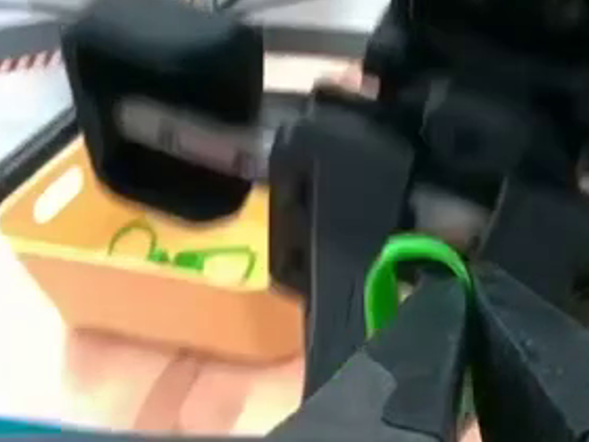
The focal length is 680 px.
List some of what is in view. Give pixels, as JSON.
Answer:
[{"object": "green rubber band", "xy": [404, 274]}]

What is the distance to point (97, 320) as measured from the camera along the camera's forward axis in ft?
1.492

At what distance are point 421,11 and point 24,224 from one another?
0.375 metres

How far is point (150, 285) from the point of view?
39.7cm

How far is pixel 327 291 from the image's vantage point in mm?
134

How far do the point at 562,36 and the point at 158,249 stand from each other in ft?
1.392

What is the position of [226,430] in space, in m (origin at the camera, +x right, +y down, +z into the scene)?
(-0.036, 0.115, 0.396)

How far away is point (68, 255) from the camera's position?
1.343 ft

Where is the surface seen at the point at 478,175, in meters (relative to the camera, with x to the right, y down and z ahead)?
(0.041, -0.010, 0.147)

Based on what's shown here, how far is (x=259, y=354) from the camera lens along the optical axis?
1.372 ft

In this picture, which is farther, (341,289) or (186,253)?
(186,253)

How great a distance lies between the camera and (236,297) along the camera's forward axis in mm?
376

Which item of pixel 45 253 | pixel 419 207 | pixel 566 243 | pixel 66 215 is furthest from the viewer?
pixel 66 215

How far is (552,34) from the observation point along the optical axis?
132 mm

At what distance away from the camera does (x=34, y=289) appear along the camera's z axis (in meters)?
0.508

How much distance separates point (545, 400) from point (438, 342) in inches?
0.59

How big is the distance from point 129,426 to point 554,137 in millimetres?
329

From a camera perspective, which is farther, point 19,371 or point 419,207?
point 19,371
